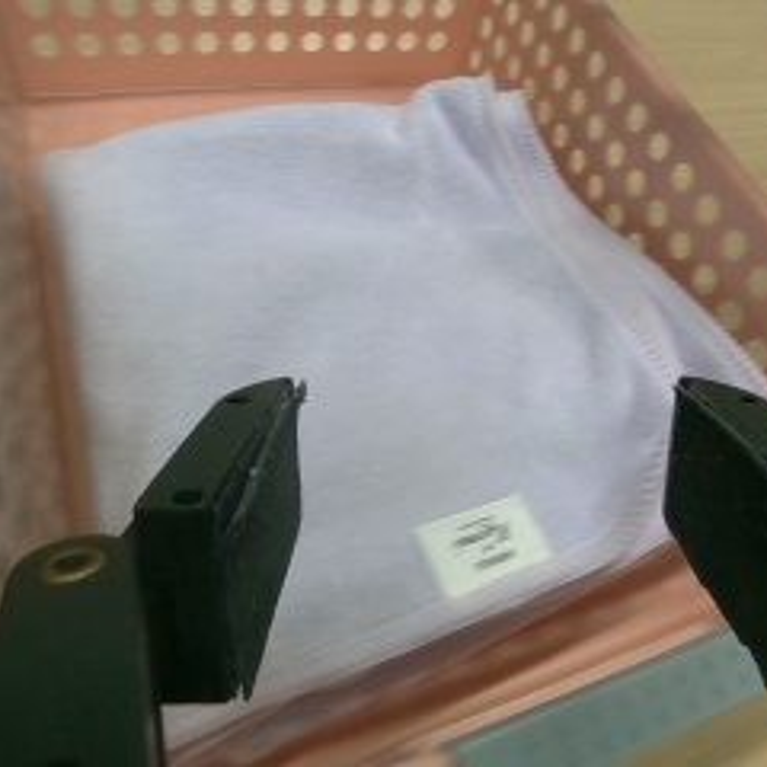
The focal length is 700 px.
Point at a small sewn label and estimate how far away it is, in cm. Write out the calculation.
Position in the image: (480, 544)
Opposite edges: (434, 563), (537, 528)
Size in pixels = √((537 − 434)² + (563 − 528)²) = 109 px
Real size ≈ 2.7 cm
Distance = focal length × real size ÷ size in pixels = 700 × 2.7 ÷ 109 = 17.3 cm
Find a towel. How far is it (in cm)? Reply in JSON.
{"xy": [356, 247], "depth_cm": 21.7}
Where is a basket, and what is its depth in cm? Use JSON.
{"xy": [49, 71], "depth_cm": 26.8}
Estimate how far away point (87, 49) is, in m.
0.268
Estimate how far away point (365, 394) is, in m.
0.189
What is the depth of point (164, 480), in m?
0.071
